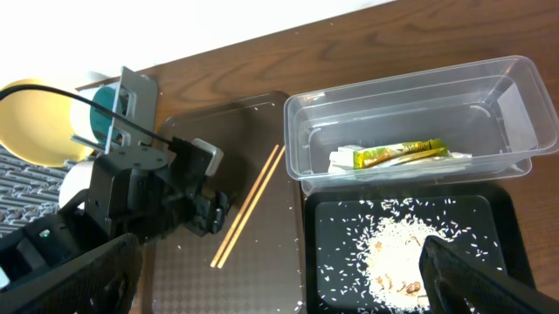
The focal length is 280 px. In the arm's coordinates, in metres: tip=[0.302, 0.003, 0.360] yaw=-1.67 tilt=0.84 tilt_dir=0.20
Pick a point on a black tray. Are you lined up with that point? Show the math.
Black tray: pixel (492, 221)
Where the gripper would land if lowered straight down: (353, 264)
Offset right in the picture ≈ 0.188 m
Offset up in the picture ≈ 0.054 m
Picture right, in the arm's axes = (cos(yaw), sin(yaw)) = (cos(-1.67), sin(-1.67)) = (-0.099, -0.995)
Picture up, in the arm's axes = (-sin(yaw), cos(yaw)) = (0.995, -0.099)
Move = offset right * picture right + offset up * picture up = 0.188 * (-0.099, -0.995) + 0.054 * (0.995, -0.099) = (0.035, -0.192) m
New position = tip + move = (0.302, 0.003) + (0.035, -0.192) = (0.337, -0.189) m
Distance to move = sqrt(0.035^2 + (-0.192)^2) = 0.195 m
Lined up (within 0.02 m)? 0.195 >= 0.02, so no
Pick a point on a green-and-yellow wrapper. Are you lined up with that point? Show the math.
Green-and-yellow wrapper: pixel (369, 157)
Where the gripper would land if lowered straight down: (353, 264)
Offset right in the picture ≈ 0.038 m
Offset up in the picture ≈ 0.151 m
Picture right, in the arm's axes = (cos(yaw), sin(yaw)) = (cos(-1.67), sin(-1.67)) = (-0.099, -0.995)
Picture up, in the arm's axes = (-sin(yaw), cos(yaw)) = (0.995, -0.099)
Move = offset right * picture right + offset up * picture up = 0.038 * (-0.099, -0.995) + 0.151 * (0.995, -0.099) = (0.146, -0.053) m
New position = tip + move = (0.302, 0.003) + (0.146, -0.053) = (0.448, -0.050) m
Distance to move = sqrt(0.146^2 + (-0.053)^2) = 0.155 m
Lined up (within 0.02 m)? 0.155 >= 0.02, so no
